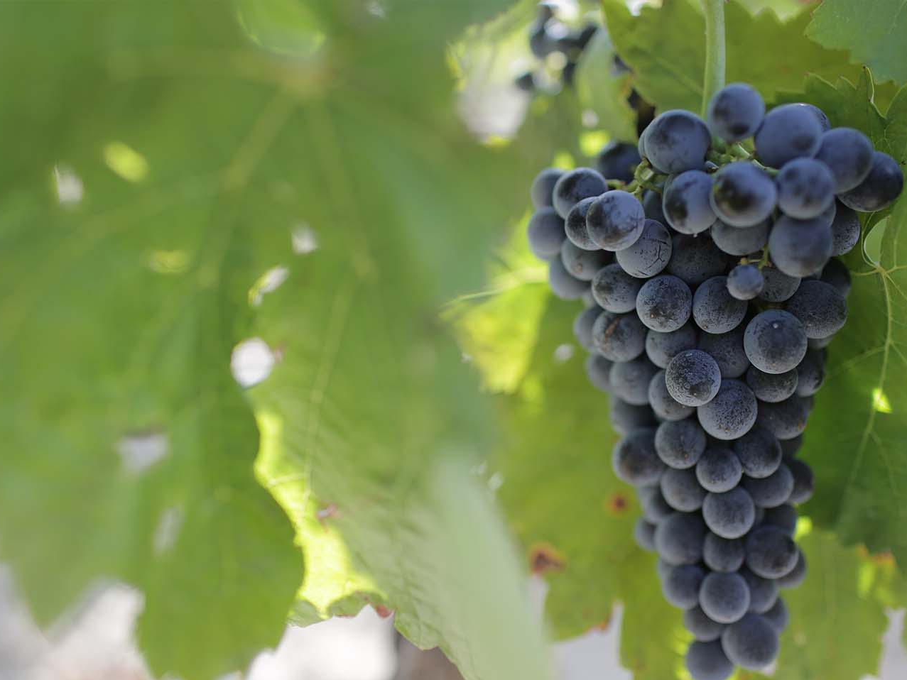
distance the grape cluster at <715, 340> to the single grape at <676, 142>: 0.05 m
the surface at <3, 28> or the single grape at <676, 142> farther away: The single grape at <676, 142>
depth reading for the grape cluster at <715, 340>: 0.31 m
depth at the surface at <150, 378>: 0.27 m
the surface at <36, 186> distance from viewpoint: 0.25 m
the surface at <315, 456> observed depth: 0.31 m
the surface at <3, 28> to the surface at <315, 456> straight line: 0.13 m
